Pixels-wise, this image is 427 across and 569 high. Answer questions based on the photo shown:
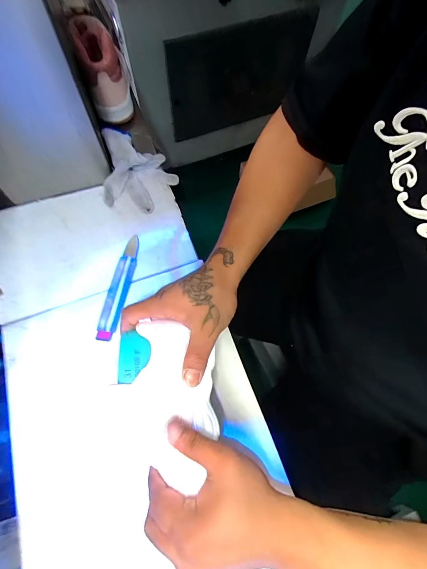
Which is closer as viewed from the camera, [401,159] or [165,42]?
[401,159]

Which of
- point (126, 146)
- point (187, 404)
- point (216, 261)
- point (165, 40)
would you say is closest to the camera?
point (187, 404)

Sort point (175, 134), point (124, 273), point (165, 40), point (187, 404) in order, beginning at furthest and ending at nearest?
point (175, 134) → point (165, 40) → point (124, 273) → point (187, 404)

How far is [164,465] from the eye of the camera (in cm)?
27.7

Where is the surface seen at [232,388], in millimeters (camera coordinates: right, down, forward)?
(25, 136, 374)

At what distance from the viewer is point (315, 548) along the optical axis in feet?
0.73

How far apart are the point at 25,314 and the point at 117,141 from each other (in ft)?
1.07

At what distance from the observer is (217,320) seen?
301 millimetres

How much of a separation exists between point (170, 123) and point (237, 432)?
1.15 metres

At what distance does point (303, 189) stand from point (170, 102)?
93.9cm

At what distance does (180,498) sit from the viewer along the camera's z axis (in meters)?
0.25

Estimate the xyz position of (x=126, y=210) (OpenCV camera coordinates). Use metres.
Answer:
(-0.146, -0.125, 0.479)

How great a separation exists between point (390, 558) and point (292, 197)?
1.122 feet

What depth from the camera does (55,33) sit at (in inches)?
12.08

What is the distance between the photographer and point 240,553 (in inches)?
8.85

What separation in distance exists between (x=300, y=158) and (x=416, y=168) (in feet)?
0.45

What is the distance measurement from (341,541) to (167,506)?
141 mm

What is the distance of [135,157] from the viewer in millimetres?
494

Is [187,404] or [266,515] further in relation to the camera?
[187,404]

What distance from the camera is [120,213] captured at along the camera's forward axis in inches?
18.81

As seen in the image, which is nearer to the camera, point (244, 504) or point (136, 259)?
point (244, 504)

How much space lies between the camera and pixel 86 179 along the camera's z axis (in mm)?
480

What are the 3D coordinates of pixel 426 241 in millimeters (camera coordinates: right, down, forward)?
(162, -33, 217)
